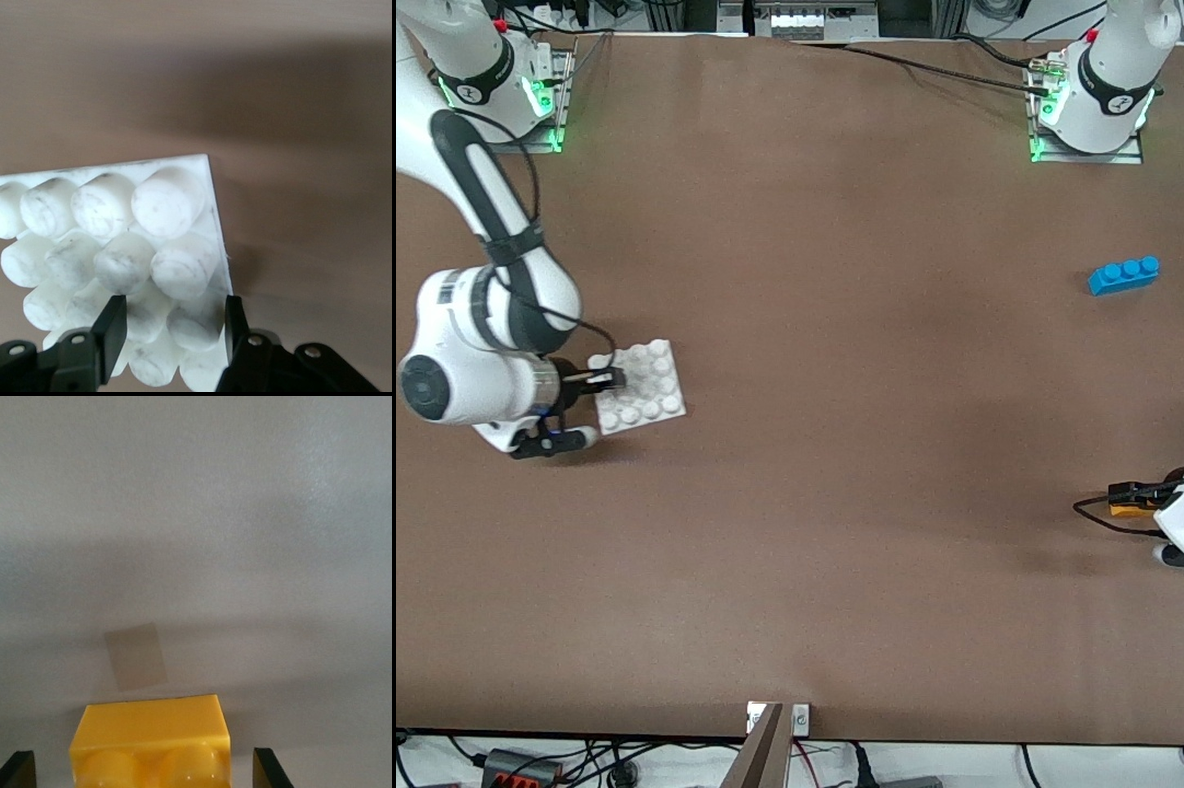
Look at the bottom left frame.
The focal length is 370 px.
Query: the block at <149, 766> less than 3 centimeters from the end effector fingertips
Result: yes
